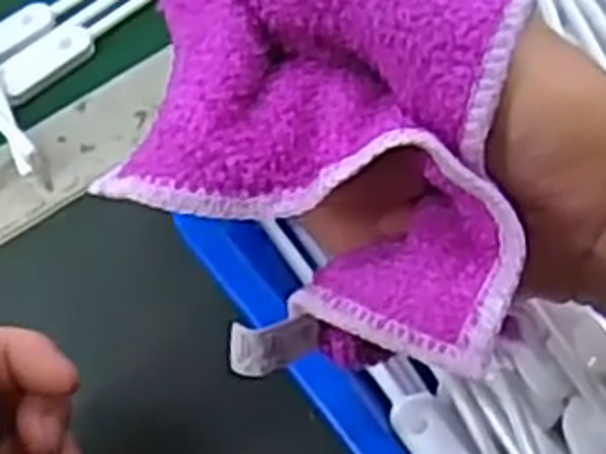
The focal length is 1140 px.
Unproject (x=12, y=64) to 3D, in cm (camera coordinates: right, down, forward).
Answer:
(-11.9, -6.7, 46.9)

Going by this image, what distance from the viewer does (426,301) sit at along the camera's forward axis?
0.267 m

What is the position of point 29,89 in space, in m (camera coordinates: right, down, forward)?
(-0.111, -0.056, 0.465)

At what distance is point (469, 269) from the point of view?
0.267m

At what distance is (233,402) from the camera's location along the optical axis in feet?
1.332

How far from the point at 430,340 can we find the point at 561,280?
45mm

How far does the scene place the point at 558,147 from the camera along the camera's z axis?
0.268 metres

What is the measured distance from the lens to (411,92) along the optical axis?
27.2 cm

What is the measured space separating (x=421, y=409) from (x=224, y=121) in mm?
128

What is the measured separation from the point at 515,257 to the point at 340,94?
0.195 feet

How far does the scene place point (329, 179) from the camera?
0.269m

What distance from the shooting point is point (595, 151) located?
10.55 inches

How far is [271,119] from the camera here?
0.914ft

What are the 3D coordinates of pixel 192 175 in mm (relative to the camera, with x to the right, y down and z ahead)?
(-26, -12, 273)

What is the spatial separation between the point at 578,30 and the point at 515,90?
132 mm

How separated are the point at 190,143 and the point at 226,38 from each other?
0.029 meters

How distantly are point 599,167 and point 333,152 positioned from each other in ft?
0.210

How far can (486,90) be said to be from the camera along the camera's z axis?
0.264 metres
